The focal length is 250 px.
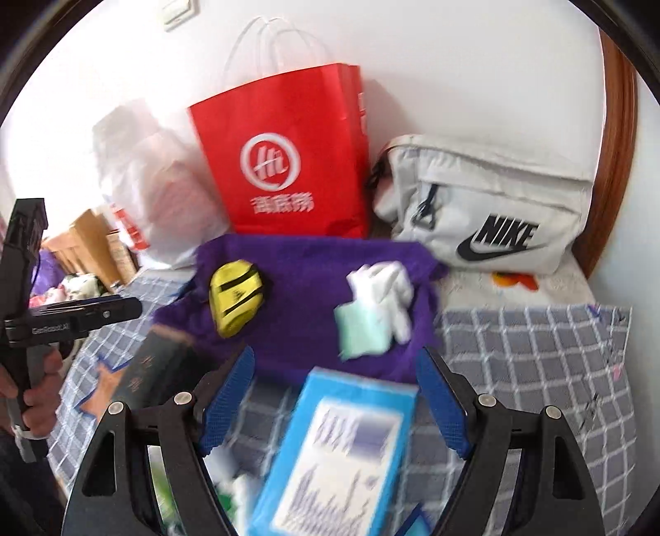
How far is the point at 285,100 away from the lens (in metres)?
0.243

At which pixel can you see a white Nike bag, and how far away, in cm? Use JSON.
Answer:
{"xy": [486, 206], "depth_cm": 26.7}

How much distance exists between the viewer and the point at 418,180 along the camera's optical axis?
0.979 feet

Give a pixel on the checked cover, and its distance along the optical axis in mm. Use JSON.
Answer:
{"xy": [531, 359], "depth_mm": 222}

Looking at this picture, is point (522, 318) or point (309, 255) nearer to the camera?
point (522, 318)

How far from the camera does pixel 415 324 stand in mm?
258

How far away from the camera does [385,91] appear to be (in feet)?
1.014

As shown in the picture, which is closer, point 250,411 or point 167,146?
point 250,411

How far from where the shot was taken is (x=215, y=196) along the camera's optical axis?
1.393 feet

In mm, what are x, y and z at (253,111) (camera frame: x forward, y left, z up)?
(257, 104, 214)

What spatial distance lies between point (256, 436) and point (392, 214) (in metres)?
0.328

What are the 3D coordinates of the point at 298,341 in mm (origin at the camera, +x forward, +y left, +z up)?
(285, 42, -70)

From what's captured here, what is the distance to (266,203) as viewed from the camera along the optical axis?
358 millimetres

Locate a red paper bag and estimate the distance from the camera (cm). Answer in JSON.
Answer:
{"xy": [284, 161], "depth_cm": 30.4}

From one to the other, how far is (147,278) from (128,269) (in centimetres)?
44.7

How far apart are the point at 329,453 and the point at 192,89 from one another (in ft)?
1.931

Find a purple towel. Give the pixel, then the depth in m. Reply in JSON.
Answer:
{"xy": [305, 297], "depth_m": 0.332}

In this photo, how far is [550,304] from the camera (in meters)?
0.265

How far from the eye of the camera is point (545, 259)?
0.278 meters

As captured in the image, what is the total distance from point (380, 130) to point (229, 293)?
13.41 inches

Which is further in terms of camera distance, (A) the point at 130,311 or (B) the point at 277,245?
(B) the point at 277,245

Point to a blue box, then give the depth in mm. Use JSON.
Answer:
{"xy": [333, 454], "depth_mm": 148}
